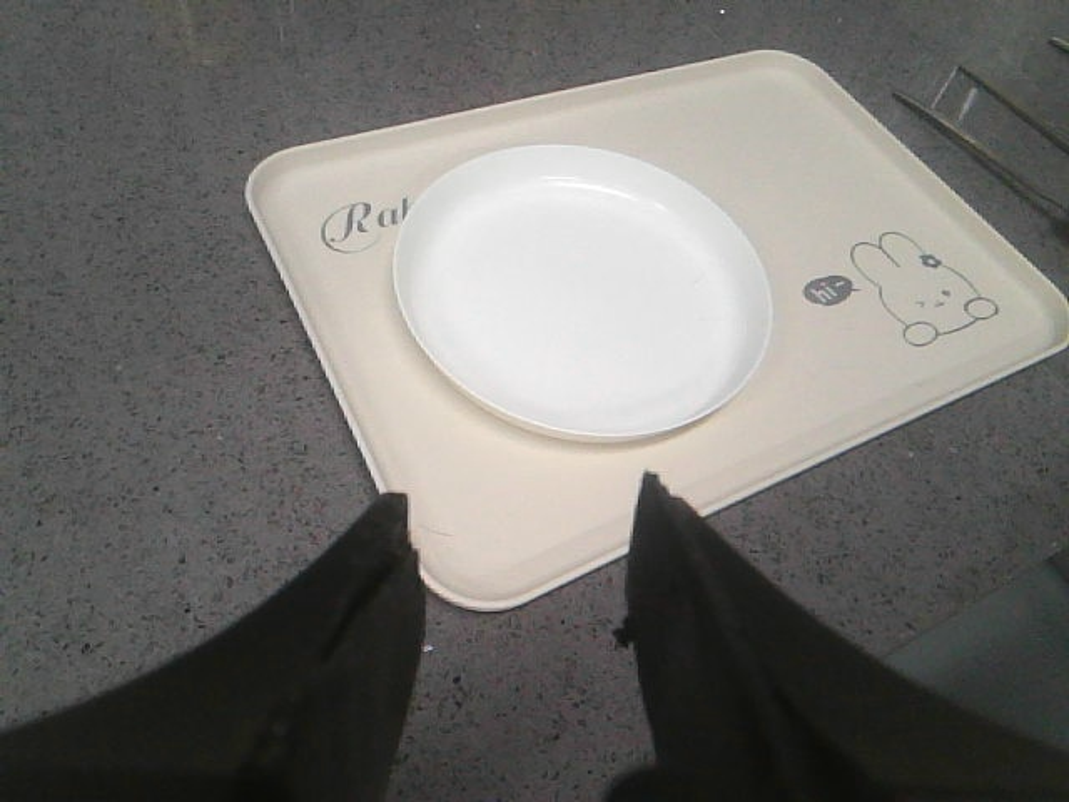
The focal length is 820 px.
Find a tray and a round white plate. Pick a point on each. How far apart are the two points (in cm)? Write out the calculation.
Tray: at (907, 308), depth ≈ 43.1 cm
Round white plate: at (585, 293), depth ≈ 40.4 cm
Difference across the image ≈ 17.0 cm
Depth difference = 43.1 - 40.4 = 2.7 cm
Total distance = sqrt(difference across the image^2 + depth difference^2) = sqrt(17.0^2 + 2.7^2) = 17.2 cm
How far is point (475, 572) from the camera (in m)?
0.317
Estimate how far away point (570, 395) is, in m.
0.367
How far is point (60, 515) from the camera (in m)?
0.310
